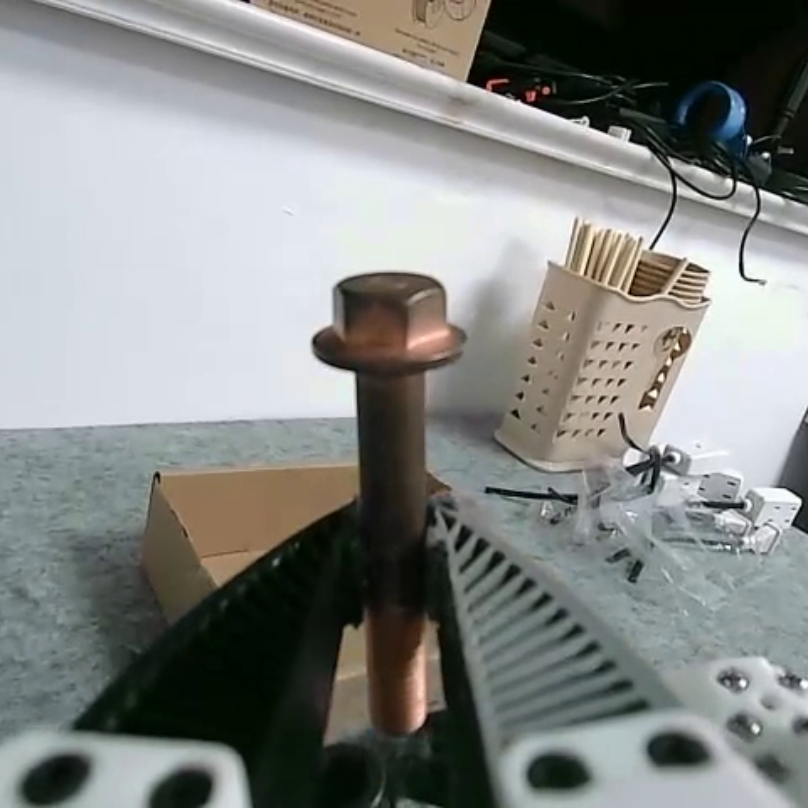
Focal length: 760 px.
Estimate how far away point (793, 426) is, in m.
1.120
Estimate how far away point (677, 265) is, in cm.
63.7
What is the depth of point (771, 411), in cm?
105.6
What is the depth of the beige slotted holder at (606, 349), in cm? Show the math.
True size ≈ 15.4 cm
Edge pixels: (570, 469), (625, 294)
Size in pixels = √((625 - 570)² + (469 - 294)²) = 183 px
Depth = focal length · true size / size in pixels = 760 · 15.4 / 183 = 64.0 cm
